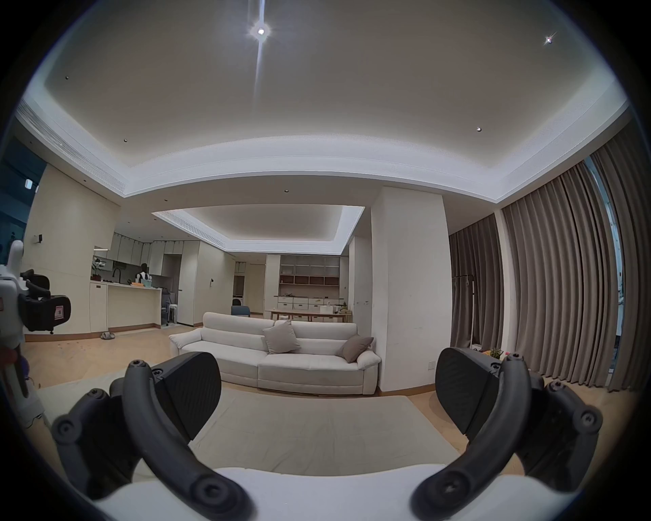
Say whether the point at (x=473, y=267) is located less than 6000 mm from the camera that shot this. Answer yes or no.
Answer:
Yes
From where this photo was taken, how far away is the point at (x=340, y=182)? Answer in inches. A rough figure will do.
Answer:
Roughly 81 in from the viewpoint.
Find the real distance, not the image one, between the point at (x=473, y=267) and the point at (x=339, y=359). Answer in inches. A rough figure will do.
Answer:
About 113 in apart.
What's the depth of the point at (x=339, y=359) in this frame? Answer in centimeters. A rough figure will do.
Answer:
212 cm.
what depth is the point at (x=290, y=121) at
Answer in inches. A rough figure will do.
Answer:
I'd say 62 in.
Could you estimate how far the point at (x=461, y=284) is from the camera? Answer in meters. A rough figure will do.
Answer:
That's 3.15 m.
